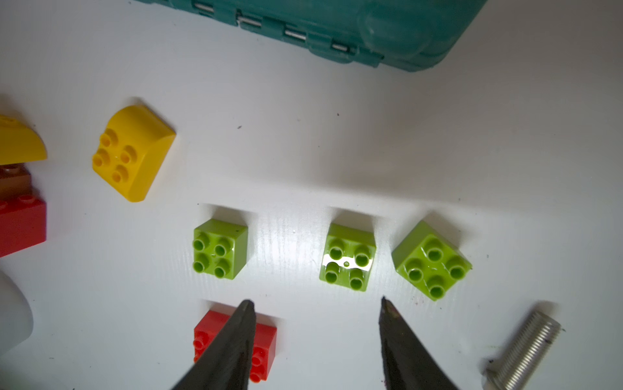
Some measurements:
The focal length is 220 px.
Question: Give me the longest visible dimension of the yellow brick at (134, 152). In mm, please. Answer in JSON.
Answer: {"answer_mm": 56}

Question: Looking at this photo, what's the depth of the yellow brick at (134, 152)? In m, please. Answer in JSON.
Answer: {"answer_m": 0.145}

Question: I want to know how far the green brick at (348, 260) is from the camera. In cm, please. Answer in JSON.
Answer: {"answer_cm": 14.0}

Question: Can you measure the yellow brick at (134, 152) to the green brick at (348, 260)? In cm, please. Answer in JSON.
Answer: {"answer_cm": 15.6}

